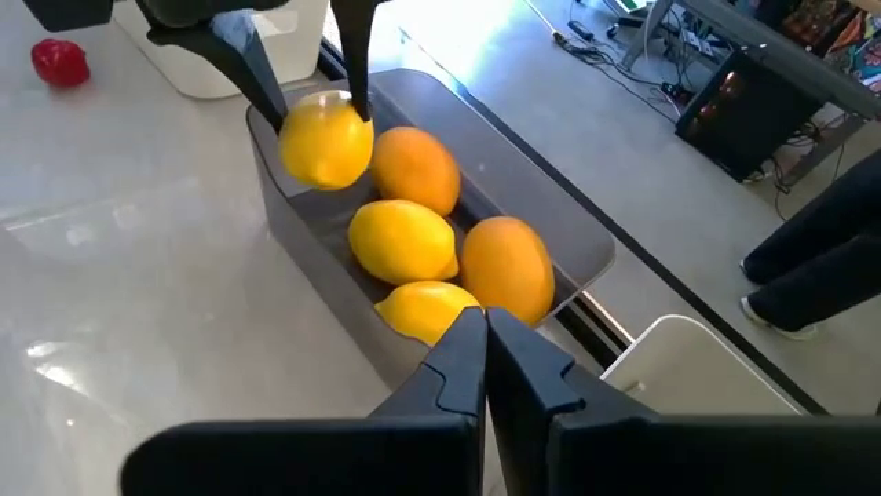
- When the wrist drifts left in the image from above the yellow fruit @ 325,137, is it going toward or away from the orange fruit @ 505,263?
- away from
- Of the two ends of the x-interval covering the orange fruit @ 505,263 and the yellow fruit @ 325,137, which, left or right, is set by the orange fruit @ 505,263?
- right
